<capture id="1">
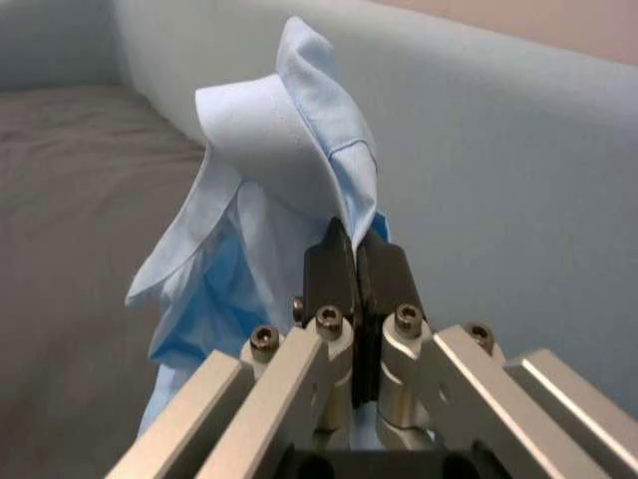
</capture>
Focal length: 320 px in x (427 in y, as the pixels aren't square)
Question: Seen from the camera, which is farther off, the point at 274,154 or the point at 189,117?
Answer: point at 189,117

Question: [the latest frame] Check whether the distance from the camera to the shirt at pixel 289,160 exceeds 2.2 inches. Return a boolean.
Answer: true

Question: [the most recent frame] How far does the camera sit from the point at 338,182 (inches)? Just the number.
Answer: 5.5

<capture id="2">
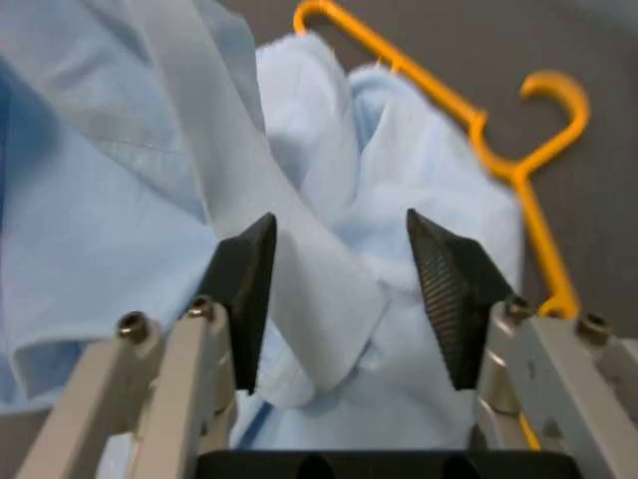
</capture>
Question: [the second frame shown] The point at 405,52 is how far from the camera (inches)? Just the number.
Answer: 13.6

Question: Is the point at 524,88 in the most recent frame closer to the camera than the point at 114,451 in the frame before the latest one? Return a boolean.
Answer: true

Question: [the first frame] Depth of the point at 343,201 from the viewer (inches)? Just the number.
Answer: 5.3

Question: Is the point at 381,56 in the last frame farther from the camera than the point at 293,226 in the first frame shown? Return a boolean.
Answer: true

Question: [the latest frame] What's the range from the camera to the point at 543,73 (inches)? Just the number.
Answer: 12.9

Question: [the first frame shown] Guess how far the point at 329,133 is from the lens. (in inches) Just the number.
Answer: 5.5

